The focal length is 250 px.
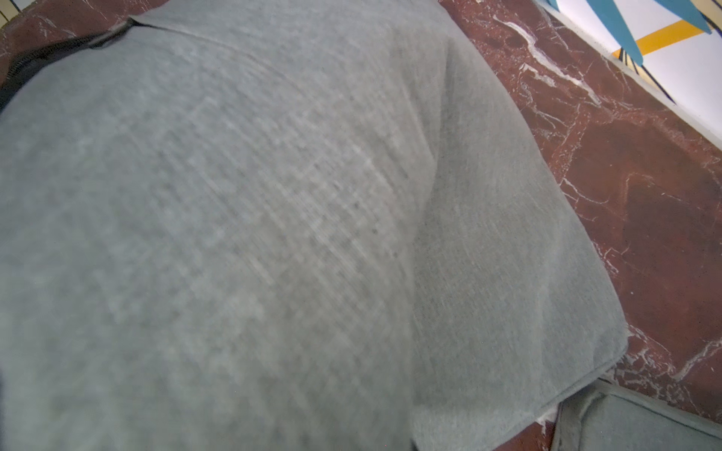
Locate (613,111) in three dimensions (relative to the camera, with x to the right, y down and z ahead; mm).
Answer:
(254, -102, 249)

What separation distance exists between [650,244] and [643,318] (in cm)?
6.3

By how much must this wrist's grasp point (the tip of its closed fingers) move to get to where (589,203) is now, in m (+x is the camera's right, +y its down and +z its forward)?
(0.215, -0.067, 0.138)

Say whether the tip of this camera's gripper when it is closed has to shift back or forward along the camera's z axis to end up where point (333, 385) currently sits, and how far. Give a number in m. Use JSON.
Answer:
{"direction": "back", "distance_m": 0.029}

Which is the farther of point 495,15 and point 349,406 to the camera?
point 495,15

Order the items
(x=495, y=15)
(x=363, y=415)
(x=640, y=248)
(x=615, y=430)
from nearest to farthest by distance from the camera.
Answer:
(x=363, y=415) → (x=615, y=430) → (x=640, y=248) → (x=495, y=15)

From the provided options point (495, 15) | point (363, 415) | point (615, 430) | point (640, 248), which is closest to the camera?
point (363, 415)

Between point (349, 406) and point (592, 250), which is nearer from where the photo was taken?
point (349, 406)

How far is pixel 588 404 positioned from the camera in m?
0.18

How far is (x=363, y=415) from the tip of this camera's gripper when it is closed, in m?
0.03

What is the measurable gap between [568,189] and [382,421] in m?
0.27

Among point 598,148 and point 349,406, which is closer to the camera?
point 349,406

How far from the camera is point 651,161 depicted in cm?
24.3

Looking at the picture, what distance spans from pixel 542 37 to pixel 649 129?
5.32 inches

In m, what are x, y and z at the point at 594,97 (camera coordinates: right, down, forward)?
(0.236, -0.115, 0.250)

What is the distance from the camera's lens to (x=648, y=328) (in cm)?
22.0

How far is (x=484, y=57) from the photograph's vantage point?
250mm

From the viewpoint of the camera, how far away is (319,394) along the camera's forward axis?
0.06m

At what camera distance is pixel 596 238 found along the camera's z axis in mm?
229

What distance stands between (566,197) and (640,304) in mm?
106

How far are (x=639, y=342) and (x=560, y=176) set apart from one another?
148 millimetres

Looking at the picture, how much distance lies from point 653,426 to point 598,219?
0.481 ft

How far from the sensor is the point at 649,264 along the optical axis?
0.23 meters

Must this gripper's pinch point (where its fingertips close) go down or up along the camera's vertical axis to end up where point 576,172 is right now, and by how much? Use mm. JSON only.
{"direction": "up", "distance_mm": 94}

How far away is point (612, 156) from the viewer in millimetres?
242

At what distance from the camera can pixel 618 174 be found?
23.9 centimetres

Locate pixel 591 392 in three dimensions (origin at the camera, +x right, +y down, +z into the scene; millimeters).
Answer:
(173, 116, 185)
